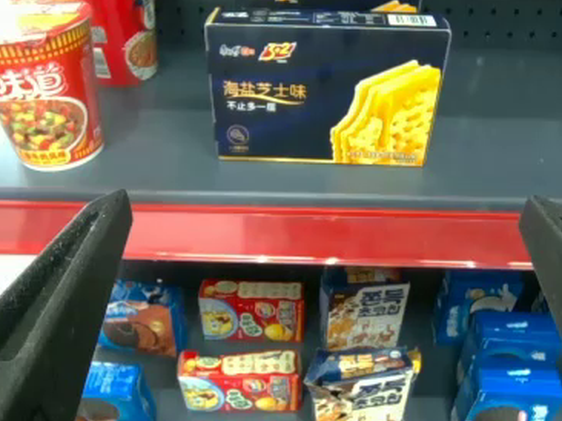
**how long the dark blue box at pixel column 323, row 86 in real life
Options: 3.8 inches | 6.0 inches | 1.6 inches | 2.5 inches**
6.0 inches

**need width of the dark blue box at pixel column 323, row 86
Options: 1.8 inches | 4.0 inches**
4.0 inches

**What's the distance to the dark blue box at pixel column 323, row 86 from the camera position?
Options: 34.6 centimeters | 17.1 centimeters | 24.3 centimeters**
34.6 centimeters

